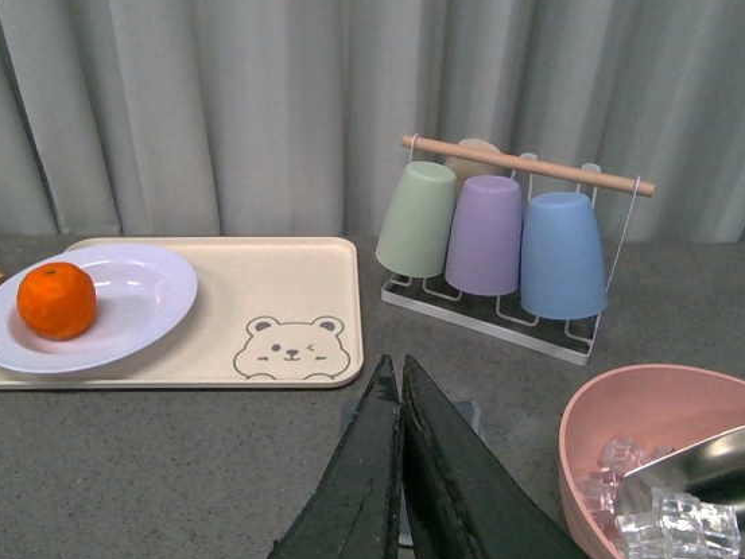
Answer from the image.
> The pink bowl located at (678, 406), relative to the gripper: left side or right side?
right
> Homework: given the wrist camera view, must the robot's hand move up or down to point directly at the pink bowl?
down
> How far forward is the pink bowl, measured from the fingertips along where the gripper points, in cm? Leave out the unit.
21.1
